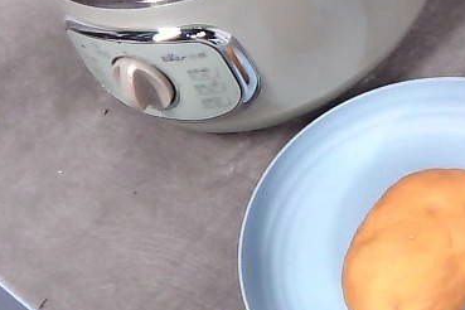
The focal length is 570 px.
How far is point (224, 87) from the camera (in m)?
0.31
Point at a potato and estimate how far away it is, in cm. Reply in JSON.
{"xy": [416, 258], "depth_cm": 25.6}
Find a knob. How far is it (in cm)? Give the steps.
Position in the image: (144, 86)
Endpoints: (117, 59), (165, 107)
Apparent span = √((165 − 117)² + (107 − 59)²) = 68 px
Actual span ≈ 3.8 cm
Depth = focal length × actual span ÷ apparent span = 570 × 3.8 ÷ 68 = 31.9 cm
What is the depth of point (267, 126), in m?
0.39
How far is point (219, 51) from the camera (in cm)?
29.2
